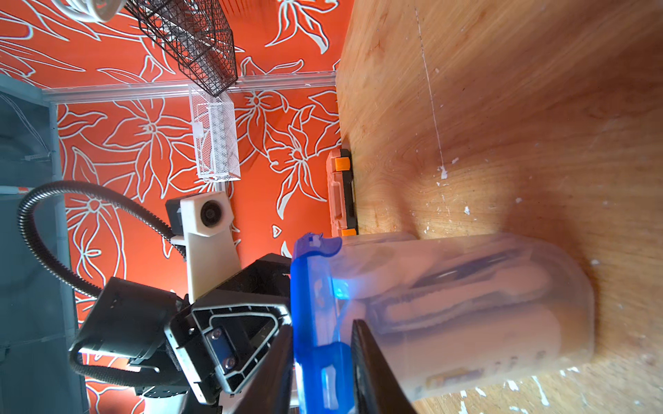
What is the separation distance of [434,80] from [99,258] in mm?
1052

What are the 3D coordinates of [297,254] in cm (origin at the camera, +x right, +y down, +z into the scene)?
(-1.4, 2.6, 12.1)

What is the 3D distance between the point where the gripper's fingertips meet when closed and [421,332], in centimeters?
4.4

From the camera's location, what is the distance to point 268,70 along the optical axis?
75.5 cm

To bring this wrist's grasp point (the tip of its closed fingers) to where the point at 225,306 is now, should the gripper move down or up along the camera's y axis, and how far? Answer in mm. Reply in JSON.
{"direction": "down", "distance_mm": 20}

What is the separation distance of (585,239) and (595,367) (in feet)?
0.198

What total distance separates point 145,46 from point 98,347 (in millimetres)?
675

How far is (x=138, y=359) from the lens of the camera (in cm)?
22.4

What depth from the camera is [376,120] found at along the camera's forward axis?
16.40 inches

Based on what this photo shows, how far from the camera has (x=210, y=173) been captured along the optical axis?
0.735 metres

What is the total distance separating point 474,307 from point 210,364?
18.3cm

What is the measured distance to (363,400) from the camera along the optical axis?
7.7 centimetres

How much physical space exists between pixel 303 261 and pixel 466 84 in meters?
0.186

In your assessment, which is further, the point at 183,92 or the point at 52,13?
the point at 183,92

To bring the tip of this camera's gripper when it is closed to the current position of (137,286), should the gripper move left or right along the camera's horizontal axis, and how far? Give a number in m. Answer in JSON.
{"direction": "left", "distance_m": 0.182}

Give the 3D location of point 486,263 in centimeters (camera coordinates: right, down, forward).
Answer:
(8.9, 3.2, 12.8)

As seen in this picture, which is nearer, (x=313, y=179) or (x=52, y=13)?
(x=52, y=13)

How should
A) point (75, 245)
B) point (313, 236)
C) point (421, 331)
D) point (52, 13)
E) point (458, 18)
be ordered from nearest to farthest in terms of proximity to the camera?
point (421, 331) < point (313, 236) < point (458, 18) < point (52, 13) < point (75, 245)

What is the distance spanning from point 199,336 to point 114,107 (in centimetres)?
92.8

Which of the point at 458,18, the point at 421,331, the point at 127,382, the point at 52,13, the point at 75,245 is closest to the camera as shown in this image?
the point at 421,331

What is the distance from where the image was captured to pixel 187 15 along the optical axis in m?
0.454

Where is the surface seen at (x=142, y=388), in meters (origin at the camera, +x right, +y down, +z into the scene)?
(-0.184, 0.177, 0.235)

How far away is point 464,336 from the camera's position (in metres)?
0.106

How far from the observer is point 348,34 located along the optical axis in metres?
0.556

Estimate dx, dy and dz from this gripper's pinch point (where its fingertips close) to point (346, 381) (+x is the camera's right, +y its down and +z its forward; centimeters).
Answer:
(0.8, 1.4, -0.5)

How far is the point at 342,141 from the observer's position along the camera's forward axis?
2.516 ft

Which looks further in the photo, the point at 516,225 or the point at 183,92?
the point at 183,92
